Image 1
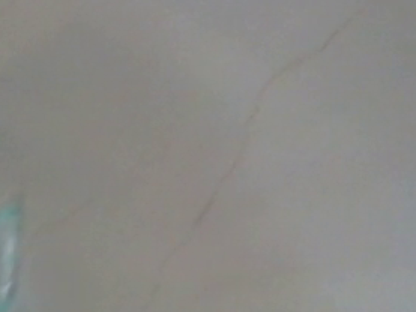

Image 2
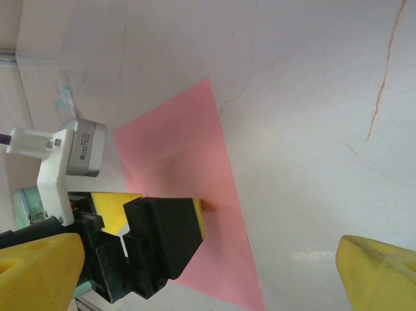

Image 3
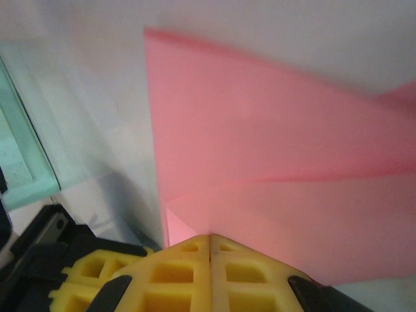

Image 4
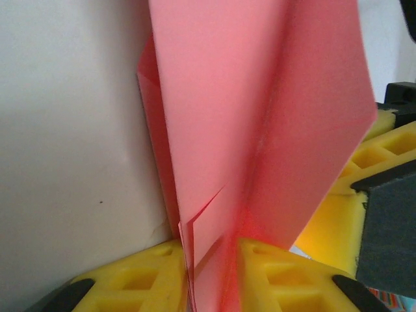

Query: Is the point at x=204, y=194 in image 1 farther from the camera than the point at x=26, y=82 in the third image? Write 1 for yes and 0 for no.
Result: 1
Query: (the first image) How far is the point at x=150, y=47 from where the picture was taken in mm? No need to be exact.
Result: 448 millimeters.
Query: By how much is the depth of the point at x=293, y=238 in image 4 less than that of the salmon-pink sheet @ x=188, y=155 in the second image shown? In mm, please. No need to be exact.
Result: 151 millimeters.
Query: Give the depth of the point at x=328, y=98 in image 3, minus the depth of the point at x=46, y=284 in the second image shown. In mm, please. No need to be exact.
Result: -30 millimeters.
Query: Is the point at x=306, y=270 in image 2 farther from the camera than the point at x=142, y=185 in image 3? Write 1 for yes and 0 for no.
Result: 1
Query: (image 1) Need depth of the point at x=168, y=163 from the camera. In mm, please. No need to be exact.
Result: 394 millimeters.
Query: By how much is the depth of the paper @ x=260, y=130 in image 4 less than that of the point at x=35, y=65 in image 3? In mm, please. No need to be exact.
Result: 131 millimeters.
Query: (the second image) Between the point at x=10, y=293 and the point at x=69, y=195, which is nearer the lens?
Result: The point at x=10, y=293.
